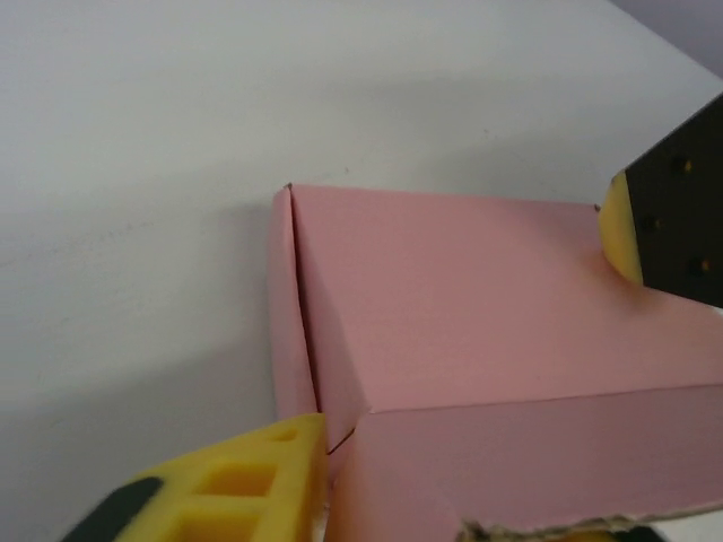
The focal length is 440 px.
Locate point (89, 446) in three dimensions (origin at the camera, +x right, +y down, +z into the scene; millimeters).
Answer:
(-82, 54, 134)

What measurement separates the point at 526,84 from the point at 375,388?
1.015 feet

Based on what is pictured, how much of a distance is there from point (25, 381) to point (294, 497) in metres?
0.126

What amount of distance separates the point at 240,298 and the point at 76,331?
57mm

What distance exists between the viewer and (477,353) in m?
0.127

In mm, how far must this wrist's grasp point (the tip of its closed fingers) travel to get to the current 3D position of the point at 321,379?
42

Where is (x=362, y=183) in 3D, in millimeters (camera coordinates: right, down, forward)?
(2, -45, 230)

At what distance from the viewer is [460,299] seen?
0.144 metres

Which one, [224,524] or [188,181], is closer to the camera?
[224,524]

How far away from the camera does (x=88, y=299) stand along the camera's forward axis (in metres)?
0.160

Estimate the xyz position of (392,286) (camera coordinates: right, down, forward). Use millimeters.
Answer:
(11, 5, 144)

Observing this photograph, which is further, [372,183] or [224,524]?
[372,183]

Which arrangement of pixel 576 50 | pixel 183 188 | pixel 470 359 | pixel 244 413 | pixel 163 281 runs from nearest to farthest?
1. pixel 470 359
2. pixel 244 413
3. pixel 163 281
4. pixel 183 188
5. pixel 576 50

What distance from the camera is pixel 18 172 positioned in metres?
0.184

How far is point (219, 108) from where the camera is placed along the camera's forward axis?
236 mm

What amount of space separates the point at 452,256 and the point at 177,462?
11.8 cm

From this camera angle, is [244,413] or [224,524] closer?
[224,524]

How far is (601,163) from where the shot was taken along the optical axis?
11.69 inches

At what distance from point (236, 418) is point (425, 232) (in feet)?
0.316

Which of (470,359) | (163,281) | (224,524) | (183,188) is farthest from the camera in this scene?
(183,188)

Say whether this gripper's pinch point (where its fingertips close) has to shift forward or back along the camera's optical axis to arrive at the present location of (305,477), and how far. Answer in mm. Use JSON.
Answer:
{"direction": "back", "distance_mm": 26}

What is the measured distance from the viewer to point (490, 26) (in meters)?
0.382

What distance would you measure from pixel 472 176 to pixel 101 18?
236mm

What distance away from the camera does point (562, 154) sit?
0.956 feet

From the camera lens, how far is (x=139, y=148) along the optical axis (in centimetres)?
20.7

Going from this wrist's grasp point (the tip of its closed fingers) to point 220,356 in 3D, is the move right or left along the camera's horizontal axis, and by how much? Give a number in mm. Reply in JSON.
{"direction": "left", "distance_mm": 52}

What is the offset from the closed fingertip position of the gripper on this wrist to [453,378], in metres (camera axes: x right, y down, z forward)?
(0.024, -0.006, 0.025)
